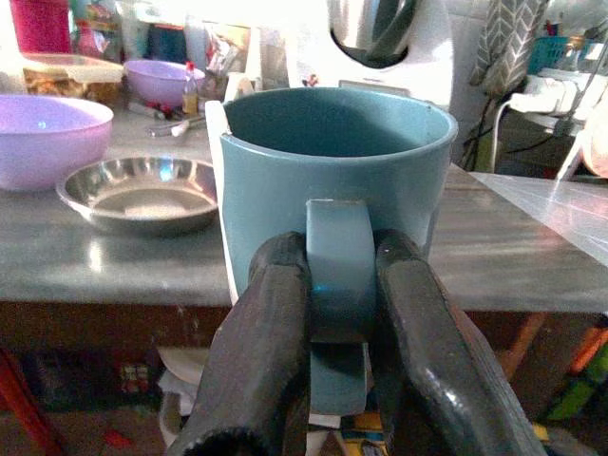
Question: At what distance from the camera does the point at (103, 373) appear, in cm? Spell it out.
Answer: eighty-five centimetres

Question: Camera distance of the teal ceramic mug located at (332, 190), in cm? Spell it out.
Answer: nine centimetres

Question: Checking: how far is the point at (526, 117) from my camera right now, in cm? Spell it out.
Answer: seventy-two centimetres

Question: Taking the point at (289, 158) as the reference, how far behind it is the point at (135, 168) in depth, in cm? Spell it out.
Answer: twenty-eight centimetres

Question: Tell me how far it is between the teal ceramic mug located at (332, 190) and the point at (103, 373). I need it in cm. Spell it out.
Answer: ninety-five centimetres

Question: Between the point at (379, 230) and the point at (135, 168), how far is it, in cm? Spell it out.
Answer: thirty-three centimetres

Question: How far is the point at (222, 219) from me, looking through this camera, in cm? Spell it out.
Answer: twelve centimetres

